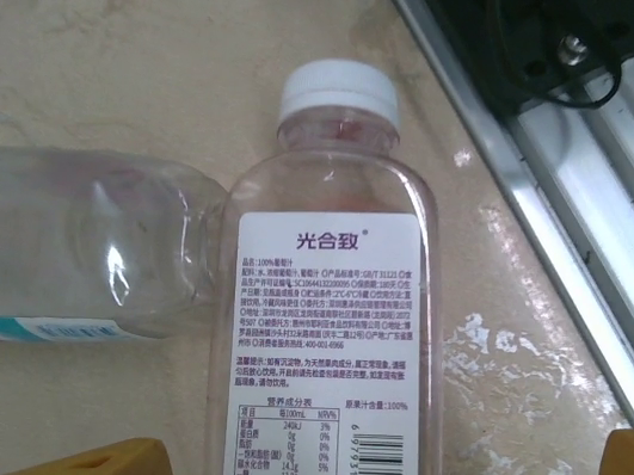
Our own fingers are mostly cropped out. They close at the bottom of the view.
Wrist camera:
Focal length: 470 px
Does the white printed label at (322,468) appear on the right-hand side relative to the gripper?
no

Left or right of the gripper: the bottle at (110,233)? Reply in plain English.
Left.

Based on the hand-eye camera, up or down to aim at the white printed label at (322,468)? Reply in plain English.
Needs to go down.

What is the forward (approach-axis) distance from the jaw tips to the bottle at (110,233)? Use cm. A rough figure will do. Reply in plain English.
The bottle at (110,233) is 5 centimeters ahead.

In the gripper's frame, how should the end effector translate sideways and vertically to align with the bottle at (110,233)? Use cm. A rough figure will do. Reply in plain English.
You'd move 7 centimeters left and 3 centimeters up.

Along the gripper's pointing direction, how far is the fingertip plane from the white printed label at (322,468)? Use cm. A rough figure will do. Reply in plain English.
2 centimeters more.

